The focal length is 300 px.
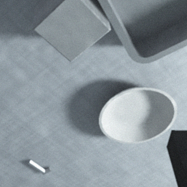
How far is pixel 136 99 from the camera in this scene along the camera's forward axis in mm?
340

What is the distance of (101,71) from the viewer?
12.45 inches

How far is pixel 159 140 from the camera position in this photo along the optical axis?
0.393 meters

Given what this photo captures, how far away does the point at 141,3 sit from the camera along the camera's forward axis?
0.270 m

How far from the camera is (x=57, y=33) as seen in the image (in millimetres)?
236

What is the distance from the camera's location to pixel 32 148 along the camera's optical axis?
382 millimetres

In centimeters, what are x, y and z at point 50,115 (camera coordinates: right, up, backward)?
(-5.0, -2.5, -34.8)

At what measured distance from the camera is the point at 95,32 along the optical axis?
0.784ft

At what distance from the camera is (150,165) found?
0.425 meters

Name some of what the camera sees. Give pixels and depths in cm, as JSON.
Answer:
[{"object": "bowl", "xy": [137, 115], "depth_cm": 35.5}, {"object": "tray", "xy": [171, 4], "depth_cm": 27.4}, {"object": "cube", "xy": [70, 18], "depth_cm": 22.9}, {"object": "hex key", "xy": [39, 167], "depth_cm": 40.1}]
